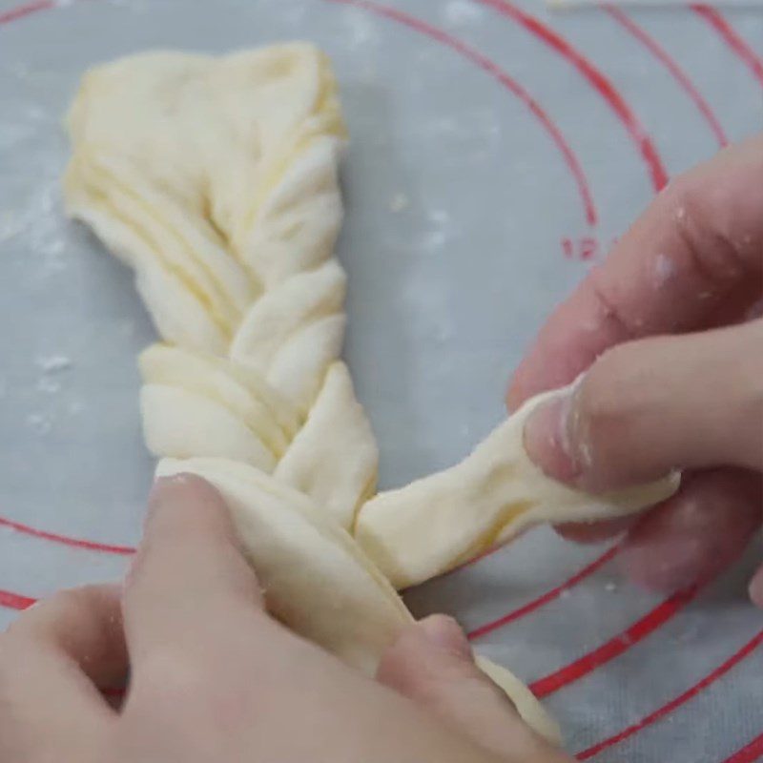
the depth at the pale yellow dough at column 278, row 343? 14.9 in
Compute the depth of point column 197, row 167 in camera coordinates. 15.8 in
Find the distance between point column 690, row 513 and the camera. 14.1 in
Tell me the distance from the viewpoint to point column 530, row 189. 16.8 in
What depth would a depth sensor at the camera report for point column 386, row 28? 18.0 in
how far between point column 197, row 167 and the pale yellow dough at column 278, row 343 2.0 in
